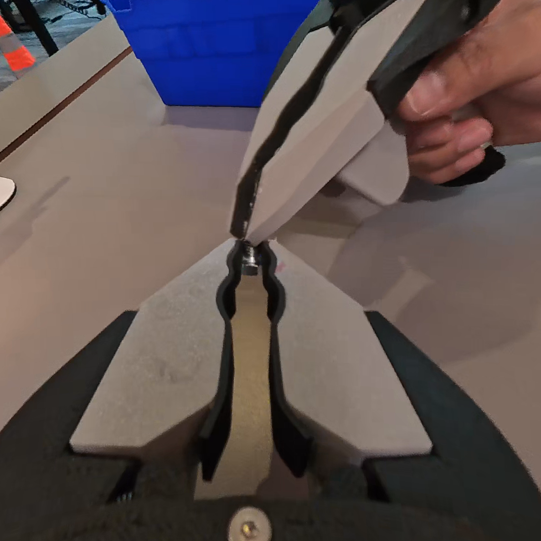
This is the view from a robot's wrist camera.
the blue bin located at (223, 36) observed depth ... 11.9 inches
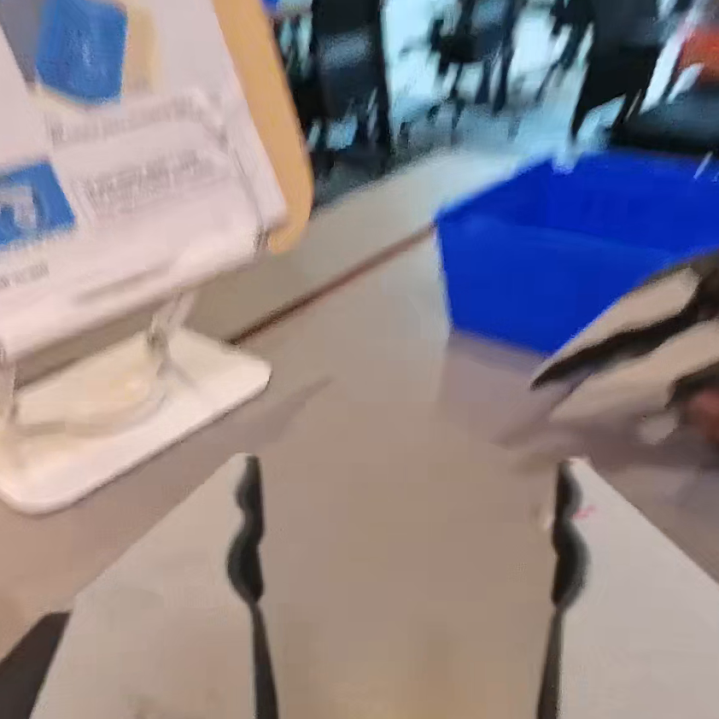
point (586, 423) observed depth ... 19.9 inches
